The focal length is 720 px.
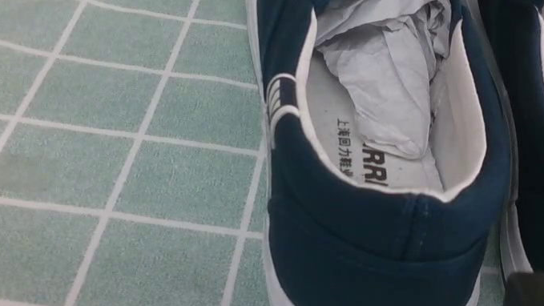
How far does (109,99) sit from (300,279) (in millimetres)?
151

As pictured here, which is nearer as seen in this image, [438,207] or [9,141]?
[438,207]

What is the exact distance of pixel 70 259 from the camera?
0.263 m

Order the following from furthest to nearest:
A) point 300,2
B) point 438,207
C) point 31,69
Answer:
point 31,69 → point 300,2 → point 438,207

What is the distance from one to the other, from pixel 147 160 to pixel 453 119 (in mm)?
126

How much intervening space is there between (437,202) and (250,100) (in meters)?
0.153

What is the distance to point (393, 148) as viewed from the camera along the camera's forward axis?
0.271m

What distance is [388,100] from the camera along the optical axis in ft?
0.914

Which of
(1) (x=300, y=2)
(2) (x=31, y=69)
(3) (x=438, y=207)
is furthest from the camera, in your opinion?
(2) (x=31, y=69)

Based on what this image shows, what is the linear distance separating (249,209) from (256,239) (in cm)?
1.5

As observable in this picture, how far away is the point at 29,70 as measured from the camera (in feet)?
1.086

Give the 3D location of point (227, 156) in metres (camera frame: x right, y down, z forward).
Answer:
(-0.018, 0.001, 0.300)

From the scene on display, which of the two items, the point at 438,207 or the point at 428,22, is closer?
the point at 438,207

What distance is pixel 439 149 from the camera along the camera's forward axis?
0.832 feet

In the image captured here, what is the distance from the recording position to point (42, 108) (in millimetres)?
316

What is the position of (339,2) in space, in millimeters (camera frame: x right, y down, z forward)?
(25, -57, 273)

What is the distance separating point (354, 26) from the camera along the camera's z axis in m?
0.276

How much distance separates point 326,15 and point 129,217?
4.18 inches

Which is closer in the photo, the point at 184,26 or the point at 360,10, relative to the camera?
the point at 360,10

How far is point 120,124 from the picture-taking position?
1.019 ft

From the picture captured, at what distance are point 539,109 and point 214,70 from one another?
6.28 inches

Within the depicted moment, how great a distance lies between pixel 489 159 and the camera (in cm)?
20.4

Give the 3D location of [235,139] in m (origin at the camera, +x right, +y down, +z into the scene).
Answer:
(-0.015, -0.006, 0.307)
